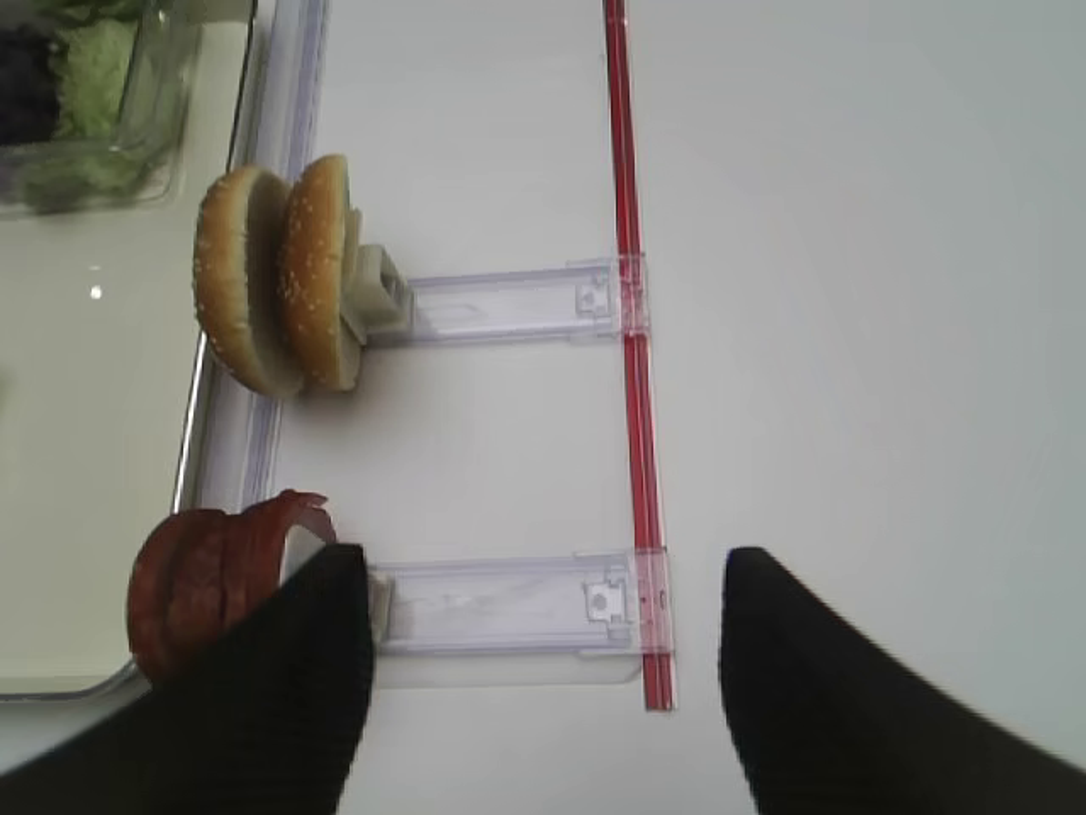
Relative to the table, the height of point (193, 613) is 5.6 cm.
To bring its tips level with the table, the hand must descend 20.3 cm.
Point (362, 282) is 4.4 cm above the table.
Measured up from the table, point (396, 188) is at 0.0 cm.
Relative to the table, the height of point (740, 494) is 0.0 cm.
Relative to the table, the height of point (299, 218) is 7.8 cm.
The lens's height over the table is 32.5 cm.
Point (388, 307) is 2.2 cm above the table.
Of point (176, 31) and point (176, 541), point (176, 31) is lower.
